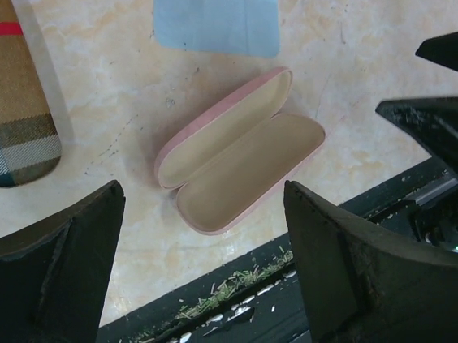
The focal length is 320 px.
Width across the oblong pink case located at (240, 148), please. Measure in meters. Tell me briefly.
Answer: The oblong pink case located at (240, 148) is roughly 0.087 meters across.
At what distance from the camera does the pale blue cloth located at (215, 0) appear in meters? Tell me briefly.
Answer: The distance between the lens and the pale blue cloth located at (215, 0) is 0.319 meters.
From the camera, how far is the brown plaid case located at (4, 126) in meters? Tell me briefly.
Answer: The z-distance from the camera to the brown plaid case located at (4, 126) is 0.213 meters.
